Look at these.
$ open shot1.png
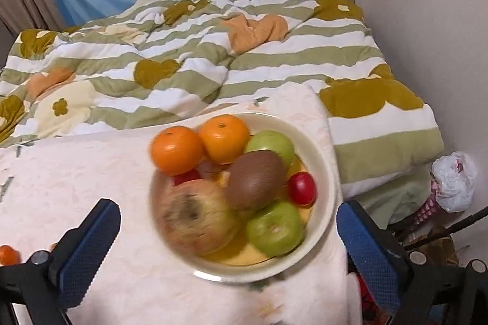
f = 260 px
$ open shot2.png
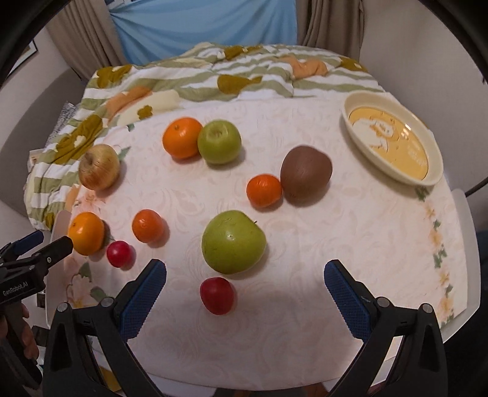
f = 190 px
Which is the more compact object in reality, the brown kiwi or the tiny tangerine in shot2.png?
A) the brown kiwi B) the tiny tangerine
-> B
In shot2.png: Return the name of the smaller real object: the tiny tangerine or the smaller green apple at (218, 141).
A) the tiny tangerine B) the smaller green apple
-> A
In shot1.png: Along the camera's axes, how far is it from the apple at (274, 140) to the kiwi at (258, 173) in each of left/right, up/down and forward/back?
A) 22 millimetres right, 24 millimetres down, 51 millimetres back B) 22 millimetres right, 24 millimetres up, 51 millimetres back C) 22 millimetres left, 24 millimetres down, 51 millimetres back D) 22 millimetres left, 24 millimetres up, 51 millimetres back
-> C
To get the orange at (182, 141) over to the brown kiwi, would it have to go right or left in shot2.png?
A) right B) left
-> A
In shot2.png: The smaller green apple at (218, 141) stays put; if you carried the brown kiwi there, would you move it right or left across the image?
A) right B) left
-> B
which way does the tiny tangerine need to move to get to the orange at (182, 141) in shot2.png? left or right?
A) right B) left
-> B
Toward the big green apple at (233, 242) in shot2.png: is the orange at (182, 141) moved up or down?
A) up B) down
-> B
